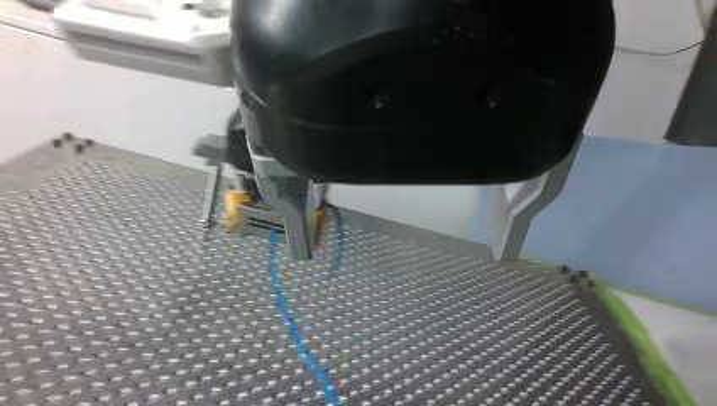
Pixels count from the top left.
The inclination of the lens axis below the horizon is 22°.
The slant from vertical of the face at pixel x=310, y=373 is 90°.
